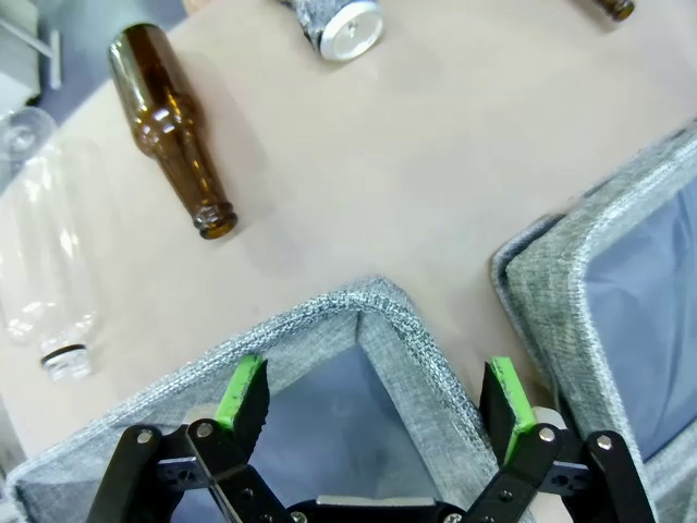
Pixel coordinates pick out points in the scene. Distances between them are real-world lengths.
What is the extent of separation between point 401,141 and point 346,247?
7.7cm

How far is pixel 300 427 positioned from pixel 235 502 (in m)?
0.173

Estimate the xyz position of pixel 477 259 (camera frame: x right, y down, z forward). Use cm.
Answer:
(7.8, -0.5, 23.2)

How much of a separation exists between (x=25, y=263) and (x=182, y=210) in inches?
7.81

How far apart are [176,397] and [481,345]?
173 millimetres

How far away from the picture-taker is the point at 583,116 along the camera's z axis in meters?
0.226

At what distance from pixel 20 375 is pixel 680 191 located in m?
0.593

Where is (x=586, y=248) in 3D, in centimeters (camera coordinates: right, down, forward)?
(8.3, -0.6, 12.1)

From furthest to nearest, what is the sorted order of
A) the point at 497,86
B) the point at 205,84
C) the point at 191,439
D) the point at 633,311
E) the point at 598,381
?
the point at 205,84 > the point at 497,86 > the point at 633,311 > the point at 598,381 > the point at 191,439

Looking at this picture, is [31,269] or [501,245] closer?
[501,245]

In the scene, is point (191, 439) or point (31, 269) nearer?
point (191, 439)

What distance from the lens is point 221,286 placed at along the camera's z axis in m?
0.255

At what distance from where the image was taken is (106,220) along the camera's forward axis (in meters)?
0.275

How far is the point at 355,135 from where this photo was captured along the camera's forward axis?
9.75 inches

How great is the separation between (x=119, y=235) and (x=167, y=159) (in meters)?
0.088

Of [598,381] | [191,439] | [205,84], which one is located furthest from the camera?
[205,84]

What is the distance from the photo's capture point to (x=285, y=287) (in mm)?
248

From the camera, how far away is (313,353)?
224mm

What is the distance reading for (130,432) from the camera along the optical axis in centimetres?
9.0

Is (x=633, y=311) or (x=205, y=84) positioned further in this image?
(x=205, y=84)

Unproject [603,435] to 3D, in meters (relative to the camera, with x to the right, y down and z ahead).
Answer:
(0.069, 0.046, 0.085)

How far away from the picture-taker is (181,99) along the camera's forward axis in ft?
0.754

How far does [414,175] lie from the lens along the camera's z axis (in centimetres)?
24.0
